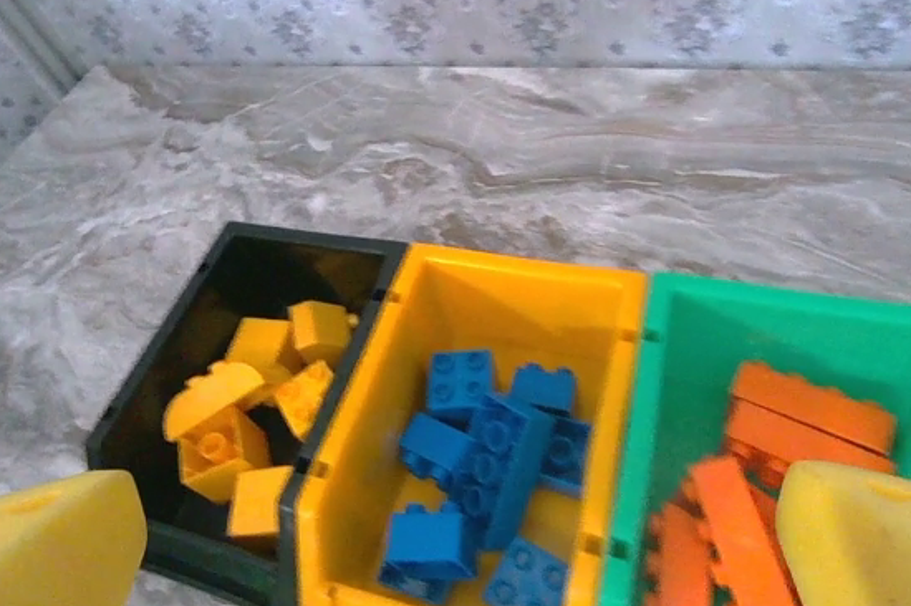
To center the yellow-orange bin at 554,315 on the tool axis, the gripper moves 5.0 centimetres to the right and 9.6 centimetres down.
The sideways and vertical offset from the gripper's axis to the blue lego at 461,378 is 0.3 centimetres to the right and 12.3 centimetres down.
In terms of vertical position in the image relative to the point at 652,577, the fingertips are further up.
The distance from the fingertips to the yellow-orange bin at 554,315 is 23.9 centimetres.
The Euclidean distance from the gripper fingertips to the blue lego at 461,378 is 23.2 centimetres.
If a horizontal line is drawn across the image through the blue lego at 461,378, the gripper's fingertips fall below it.
